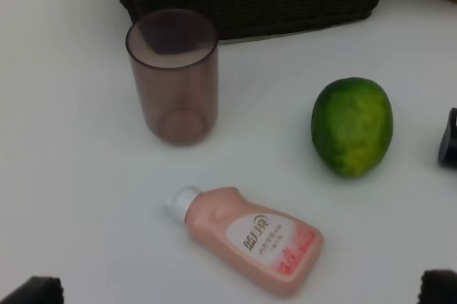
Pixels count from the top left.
[request] Sorting the green fruit located at [351, 115] and the mauve cup by pixel x in descending order, which comes first, the mauve cup or the green fruit located at [351, 115]?
[reply] The green fruit
[request] If you spun the picture half a turn, which of the mauve cup or the green fruit located at [351, 115] would sit lower in the frame?
[reply] The mauve cup
[request] To line up the gripper with the mauve cup, which way, right or left, should the mauve cup be moved in the camera's view?
[reply] Right
[request] Scanning this photo from bottom to top, which of the mauve cup or the pink soap bottle located at [272, 247] do you reach last?
[reply] The mauve cup
[request] In this frame rotated by 180 degrees, is the green fruit located at [351, 115] to the left or right of the pink soap bottle located at [272, 247]?
[reply] Left
